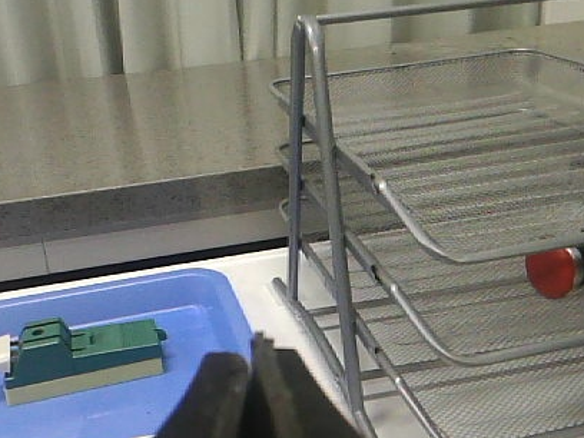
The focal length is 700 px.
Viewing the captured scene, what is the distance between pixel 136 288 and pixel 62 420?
153mm

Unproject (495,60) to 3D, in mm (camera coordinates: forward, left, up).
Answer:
(691, -193, 150)

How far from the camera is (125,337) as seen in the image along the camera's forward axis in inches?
21.10

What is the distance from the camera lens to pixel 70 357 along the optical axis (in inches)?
20.02

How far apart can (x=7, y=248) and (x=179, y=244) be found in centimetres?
16.7

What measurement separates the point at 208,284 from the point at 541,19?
1.003 m

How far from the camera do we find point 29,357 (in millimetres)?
498

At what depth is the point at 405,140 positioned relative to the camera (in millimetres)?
575

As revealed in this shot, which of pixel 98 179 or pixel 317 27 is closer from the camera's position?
pixel 317 27

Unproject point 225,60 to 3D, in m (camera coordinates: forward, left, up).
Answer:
(1.164, 0.110, 0.260)

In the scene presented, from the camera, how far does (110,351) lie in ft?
1.703

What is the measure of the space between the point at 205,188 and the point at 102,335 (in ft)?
0.696

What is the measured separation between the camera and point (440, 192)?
1.563ft

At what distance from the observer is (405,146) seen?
56.5 centimetres

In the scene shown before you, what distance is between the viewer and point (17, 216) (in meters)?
0.657

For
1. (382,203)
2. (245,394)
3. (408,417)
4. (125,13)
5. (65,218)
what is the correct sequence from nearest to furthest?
1. (245,394)
2. (382,203)
3. (408,417)
4. (65,218)
5. (125,13)

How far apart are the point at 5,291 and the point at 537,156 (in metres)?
0.504

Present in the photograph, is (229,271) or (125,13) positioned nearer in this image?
(229,271)

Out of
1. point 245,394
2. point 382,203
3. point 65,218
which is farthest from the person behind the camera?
point 65,218

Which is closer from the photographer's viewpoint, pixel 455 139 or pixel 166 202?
pixel 455 139

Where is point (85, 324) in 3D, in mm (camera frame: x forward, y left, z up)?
(609, 182, -93)

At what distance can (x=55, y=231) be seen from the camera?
67.3cm

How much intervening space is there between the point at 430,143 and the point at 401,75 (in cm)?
12.3
